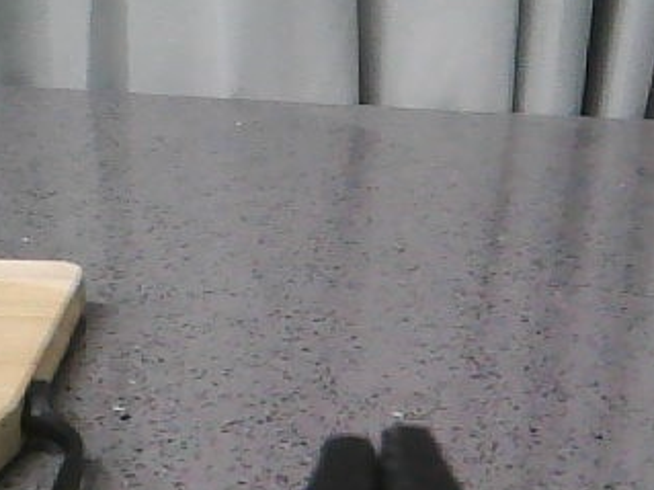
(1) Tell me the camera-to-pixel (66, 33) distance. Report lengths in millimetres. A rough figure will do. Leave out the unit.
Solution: 701
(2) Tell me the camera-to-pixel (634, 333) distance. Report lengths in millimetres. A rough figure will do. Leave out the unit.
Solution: 384
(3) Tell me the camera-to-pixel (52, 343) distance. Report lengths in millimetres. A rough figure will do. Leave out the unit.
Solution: 327
